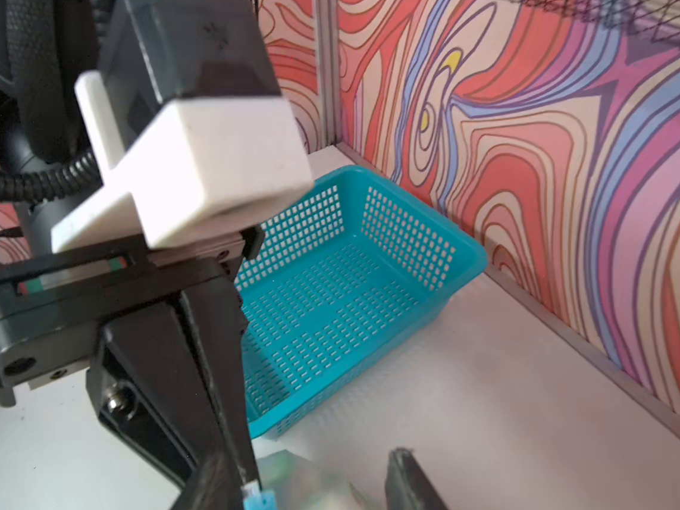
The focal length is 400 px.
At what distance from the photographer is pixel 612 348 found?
0.525 m

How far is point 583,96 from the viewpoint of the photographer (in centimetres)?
44.9

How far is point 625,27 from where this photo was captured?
0.396m

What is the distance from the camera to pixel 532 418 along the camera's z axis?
1.529 ft

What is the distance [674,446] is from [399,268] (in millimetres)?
343

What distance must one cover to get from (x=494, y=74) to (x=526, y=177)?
132mm

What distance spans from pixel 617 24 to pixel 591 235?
8.32 inches

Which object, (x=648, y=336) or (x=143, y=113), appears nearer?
(x=143, y=113)

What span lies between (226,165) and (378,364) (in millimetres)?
462

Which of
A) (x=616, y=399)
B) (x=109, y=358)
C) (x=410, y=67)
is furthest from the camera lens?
(x=410, y=67)

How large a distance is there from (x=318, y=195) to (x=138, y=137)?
52.3 centimetres

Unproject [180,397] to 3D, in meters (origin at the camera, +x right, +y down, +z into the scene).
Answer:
(-0.050, 0.041, 0.121)

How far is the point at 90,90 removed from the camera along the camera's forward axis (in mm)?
90

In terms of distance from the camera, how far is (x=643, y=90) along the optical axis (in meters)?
0.403

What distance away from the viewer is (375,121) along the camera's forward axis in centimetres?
78.0

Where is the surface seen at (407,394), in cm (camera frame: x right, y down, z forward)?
(7.6, 15.3, 48.3)

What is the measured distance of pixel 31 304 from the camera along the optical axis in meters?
0.107

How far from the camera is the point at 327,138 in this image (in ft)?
2.980

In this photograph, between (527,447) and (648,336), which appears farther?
(648,336)

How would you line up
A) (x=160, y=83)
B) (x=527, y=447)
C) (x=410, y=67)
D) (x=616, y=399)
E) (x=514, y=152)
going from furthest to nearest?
(x=410, y=67), (x=514, y=152), (x=616, y=399), (x=527, y=447), (x=160, y=83)

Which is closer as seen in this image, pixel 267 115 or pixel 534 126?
pixel 267 115

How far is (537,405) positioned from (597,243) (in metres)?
0.189

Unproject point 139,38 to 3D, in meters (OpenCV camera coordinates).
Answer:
(-0.038, -0.039, 0.072)
